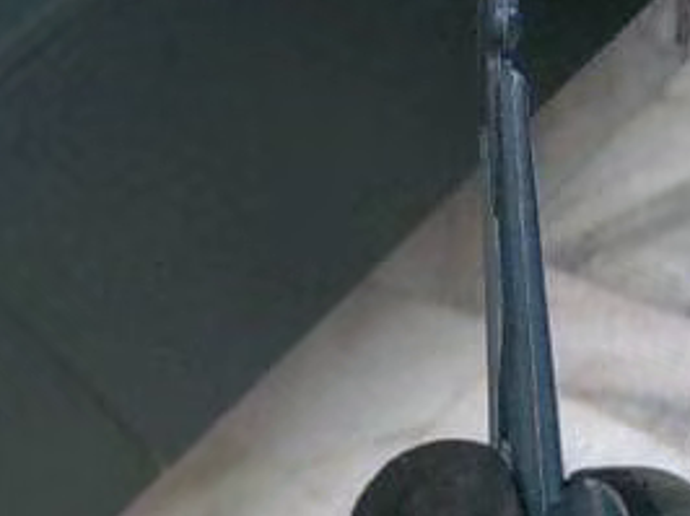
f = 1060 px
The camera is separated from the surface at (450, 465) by 86 mm.
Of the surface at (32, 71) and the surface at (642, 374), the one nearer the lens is the surface at (32, 71).
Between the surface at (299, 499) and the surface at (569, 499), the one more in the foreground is the surface at (569, 499).
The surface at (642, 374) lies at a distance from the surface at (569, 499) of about 957 mm.
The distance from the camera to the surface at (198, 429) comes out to 865 mm.
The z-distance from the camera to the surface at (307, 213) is 864 mm.
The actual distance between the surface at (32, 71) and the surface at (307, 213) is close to 241 mm.
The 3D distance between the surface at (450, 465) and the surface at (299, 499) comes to 1012 mm.
